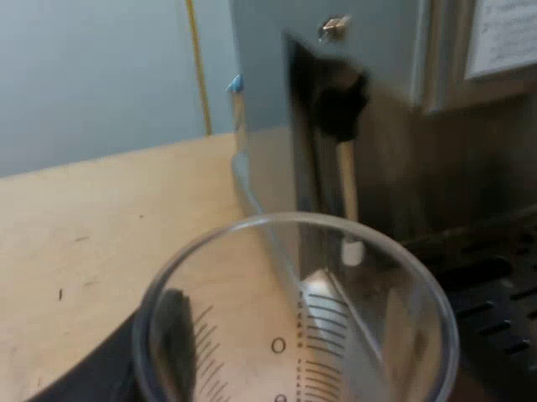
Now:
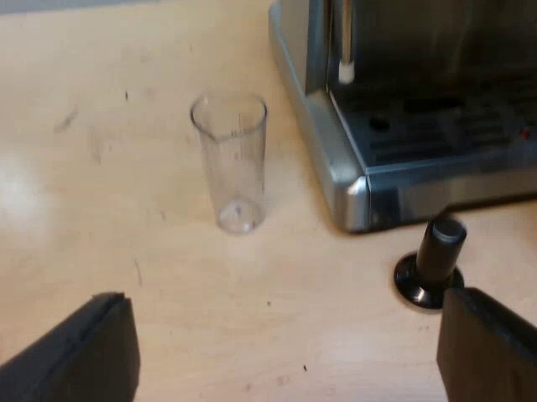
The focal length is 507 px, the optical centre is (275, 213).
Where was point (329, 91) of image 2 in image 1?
[329, 272]
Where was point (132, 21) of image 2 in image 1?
[68, 188]
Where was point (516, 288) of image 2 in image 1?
out of view
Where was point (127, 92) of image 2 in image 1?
[61, 289]
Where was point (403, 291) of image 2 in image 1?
out of view
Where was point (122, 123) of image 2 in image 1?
[55, 338]
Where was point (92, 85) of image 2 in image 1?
[15, 283]
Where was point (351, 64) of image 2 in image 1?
[361, 242]
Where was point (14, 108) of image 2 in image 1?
out of view
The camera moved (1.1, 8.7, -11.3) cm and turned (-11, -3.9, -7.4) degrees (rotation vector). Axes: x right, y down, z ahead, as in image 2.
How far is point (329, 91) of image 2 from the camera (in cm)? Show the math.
In image 1: (329, 272)
Lens distortion: small
Without the rotation = (329, 272) rotated by (11, 3.9, 7.4) degrees = (362, 183)
Parallax in y = 183 - 91 = 92 px
Pixels from centre = 183 - 213 = -30 px
Depth = (focal length * move down - pixels from centre * move ahead) / parallax = (507 * 8.7 - (-30) * (-11.3)) / 92 = (4410.9 - 339) / 92 = 4071.9 / 92 = 44.3 cm
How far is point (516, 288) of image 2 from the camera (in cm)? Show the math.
In image 1: out of view, so can't triangulate
Estimated depth ~ 37.8 cm
